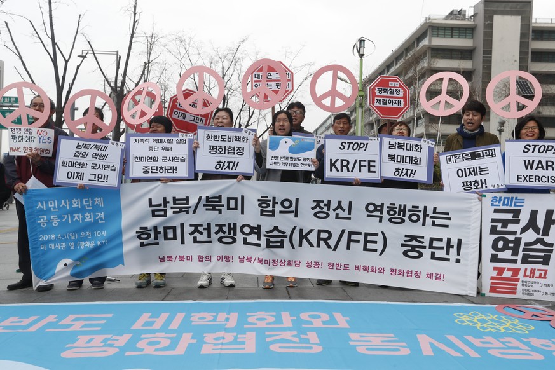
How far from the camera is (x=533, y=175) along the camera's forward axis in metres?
4.30

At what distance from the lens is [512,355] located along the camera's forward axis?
2844 millimetres

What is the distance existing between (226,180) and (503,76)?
10.6 ft

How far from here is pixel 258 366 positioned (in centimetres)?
258

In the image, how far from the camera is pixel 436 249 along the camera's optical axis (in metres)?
4.45

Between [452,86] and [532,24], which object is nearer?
[452,86]

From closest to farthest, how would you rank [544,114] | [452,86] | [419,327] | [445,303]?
1. [419,327]
2. [445,303]
3. [452,86]
4. [544,114]

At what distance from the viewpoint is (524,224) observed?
435 cm

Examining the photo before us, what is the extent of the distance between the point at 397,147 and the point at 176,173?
245 centimetres

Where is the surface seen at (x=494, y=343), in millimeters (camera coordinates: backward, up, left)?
(-3041, -1173, -1603)

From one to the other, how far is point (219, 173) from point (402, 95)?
2600mm

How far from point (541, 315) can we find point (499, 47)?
47067 millimetres

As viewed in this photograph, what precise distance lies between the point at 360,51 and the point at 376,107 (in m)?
8.09

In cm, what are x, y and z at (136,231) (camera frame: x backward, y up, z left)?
(-454, -51, 156)

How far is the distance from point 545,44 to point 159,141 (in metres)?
51.9

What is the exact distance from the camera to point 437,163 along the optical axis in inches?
194

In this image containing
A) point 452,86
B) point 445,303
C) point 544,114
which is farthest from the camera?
point 544,114

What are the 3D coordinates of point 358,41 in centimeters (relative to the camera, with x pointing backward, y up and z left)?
(-1248, 437, -247)

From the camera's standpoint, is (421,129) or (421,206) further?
(421,129)

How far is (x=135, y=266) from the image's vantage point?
178 inches

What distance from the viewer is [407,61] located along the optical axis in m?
25.5

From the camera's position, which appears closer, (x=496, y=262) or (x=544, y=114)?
(x=496, y=262)

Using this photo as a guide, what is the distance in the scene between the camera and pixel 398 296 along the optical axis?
429 centimetres
